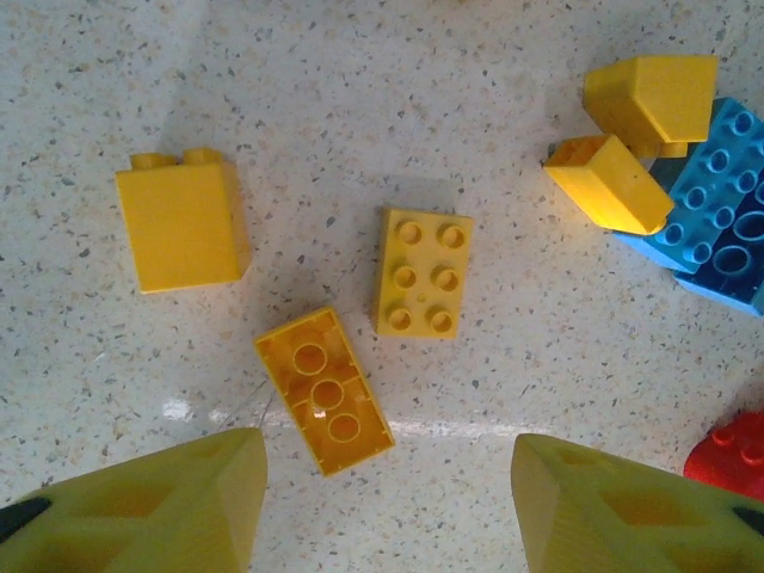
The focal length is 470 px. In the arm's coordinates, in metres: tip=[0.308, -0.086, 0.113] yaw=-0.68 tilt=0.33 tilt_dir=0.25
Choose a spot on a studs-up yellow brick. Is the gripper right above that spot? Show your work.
Studs-up yellow brick: pixel (420, 272)
Where the gripper would land: (345, 331)
Offset right in the picture ≈ 0.029 m
Offset up in the picture ≈ 0.022 m
Picture right, in the arm's axes = (cos(yaw), sin(yaw)) = (cos(-0.68), sin(-0.68)) = (0.778, -0.629)
Picture up, in the arm's axes = (-sin(yaw), cos(yaw)) = (0.629, 0.778)
Move = offset right · picture right + offset up · picture up = 0.029 · (0.778, -0.629) + 0.022 · (0.629, 0.778) = (0.036, -0.001) m
New position = tip + move = (0.308, -0.086) + (0.036, -0.001) = (0.344, -0.087) m
Distance to move = √(0.036² + (-0.001)²) = 0.036 m
Lined up (within 0.02 m)? 0.036 ≥ 0.02, so no
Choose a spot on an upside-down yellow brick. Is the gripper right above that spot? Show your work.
Upside-down yellow brick: pixel (325, 387)
Where the gripper would land: (345, 331)
Offset right in the picture ≈ -0.009 m
Offset up in the picture ≈ -0.023 m
Picture right, in the arm's axes = (cos(yaw), sin(yaw)) = (cos(-0.68), sin(-0.68)) = (0.778, -0.629)
Picture up, in the arm's axes = (-sin(yaw), cos(yaw)) = (0.629, 0.778)
Move = offset right · picture right + offset up · picture up = -0.009 · (0.778, -0.629) + (-0.023) · (0.629, 0.778) = (-0.021, -0.012) m
New position = tip + move = (0.308, -0.086) + (-0.021, -0.012) = (0.287, -0.098) m
Distance to move = √((-0.021)² + (-0.012)²) = 0.024 m
Lined up (within 0.02 m)? 0.024 ≥ 0.02, so no
